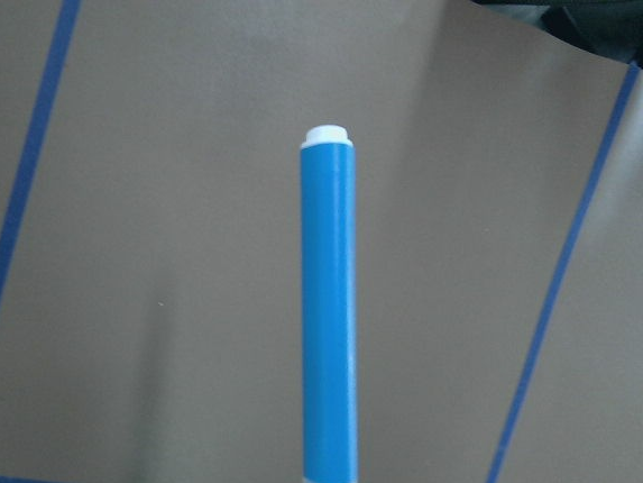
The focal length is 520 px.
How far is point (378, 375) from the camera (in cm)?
38.8
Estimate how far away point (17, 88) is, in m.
0.31
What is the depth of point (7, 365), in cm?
32.7
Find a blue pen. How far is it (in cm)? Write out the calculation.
Pixel: (327, 148)
Edges: (303, 332), (355, 332)
Apparent span = 355 - 303 = 52 px
Physical span ≈ 1.3 cm
Depth = focal length × physical span / apparent span = 520 × 1.3 / 52 = 13.0 cm
